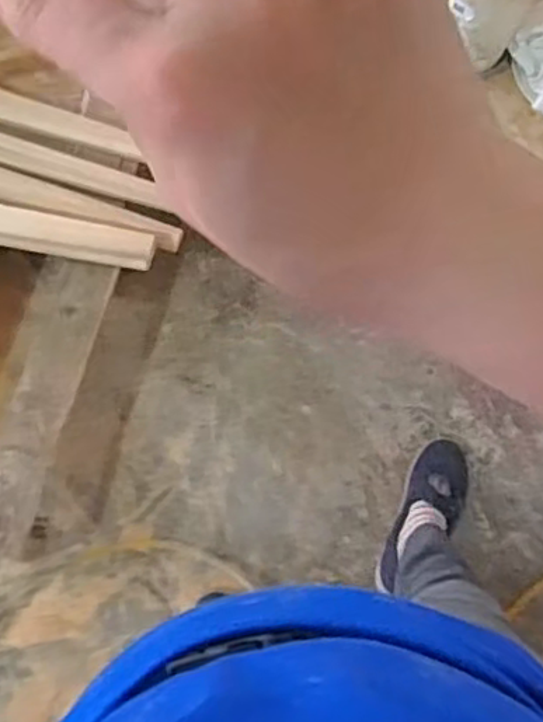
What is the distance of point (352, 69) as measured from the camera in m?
0.167

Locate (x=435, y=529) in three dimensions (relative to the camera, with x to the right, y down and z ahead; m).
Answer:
(0.230, 0.229, 1.233)

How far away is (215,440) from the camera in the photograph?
136.2 cm

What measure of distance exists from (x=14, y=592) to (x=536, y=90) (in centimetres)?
101.3

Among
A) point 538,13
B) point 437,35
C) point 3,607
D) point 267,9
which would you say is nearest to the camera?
point 267,9

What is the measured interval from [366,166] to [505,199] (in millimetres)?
37

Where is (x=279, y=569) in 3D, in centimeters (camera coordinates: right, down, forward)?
(1.1, 30.4, 131.3)

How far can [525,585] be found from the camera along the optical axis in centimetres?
135.0

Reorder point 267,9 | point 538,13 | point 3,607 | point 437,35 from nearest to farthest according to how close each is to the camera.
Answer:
point 267,9 < point 437,35 < point 538,13 < point 3,607

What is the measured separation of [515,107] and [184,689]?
0.712 metres

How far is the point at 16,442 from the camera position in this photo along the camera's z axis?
1.234 metres

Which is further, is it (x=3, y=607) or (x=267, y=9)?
(x=3, y=607)

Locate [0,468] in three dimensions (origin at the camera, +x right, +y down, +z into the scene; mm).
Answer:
(-389, 150, 1222)

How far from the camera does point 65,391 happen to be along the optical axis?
125.7cm

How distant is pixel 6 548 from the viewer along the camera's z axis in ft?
3.933

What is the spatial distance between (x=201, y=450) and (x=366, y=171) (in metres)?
1.197

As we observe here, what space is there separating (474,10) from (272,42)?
26.37 inches

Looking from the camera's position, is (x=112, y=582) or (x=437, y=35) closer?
(x=437, y=35)

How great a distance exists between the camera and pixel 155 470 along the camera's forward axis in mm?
1341

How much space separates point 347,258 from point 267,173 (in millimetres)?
26

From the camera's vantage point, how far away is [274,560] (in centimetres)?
131.7

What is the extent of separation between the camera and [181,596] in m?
1.295
